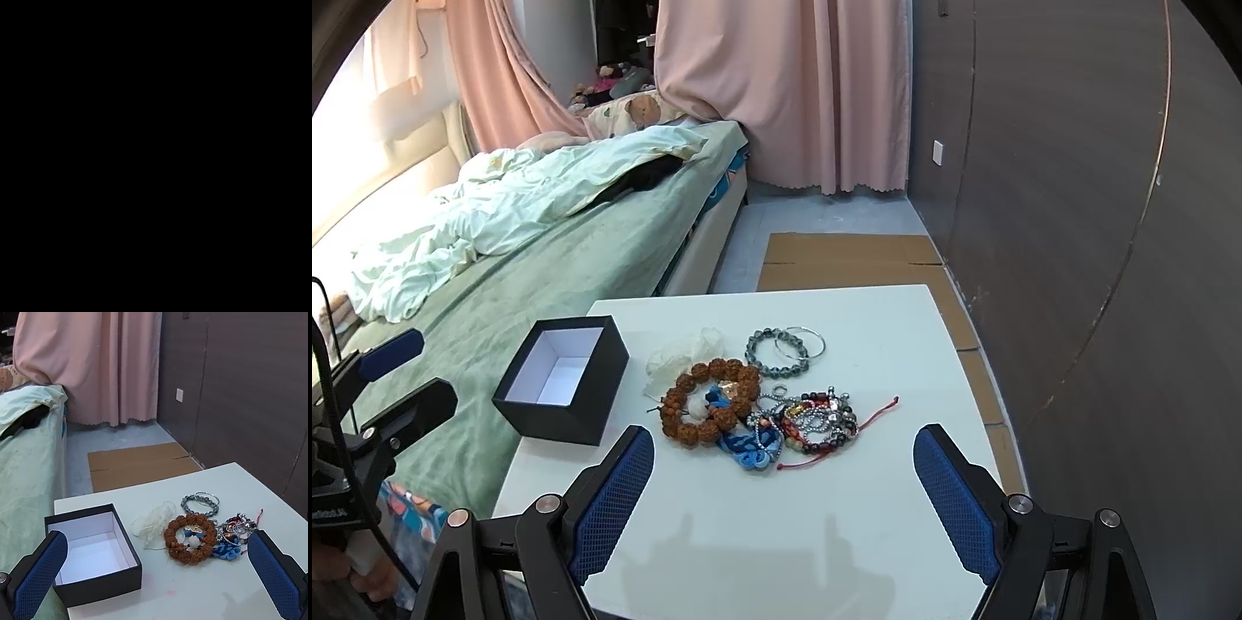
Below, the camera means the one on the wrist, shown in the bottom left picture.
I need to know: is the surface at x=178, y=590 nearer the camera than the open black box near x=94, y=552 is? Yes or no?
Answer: yes
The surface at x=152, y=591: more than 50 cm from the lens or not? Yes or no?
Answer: no
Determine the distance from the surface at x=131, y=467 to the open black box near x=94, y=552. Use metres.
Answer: ~1.028 m
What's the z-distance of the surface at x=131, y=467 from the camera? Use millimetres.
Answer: The camera is 1307 mm from the surface at x=131, y=467.
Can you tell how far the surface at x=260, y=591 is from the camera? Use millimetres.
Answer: It's 235 mm away.
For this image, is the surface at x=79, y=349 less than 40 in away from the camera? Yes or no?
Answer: no
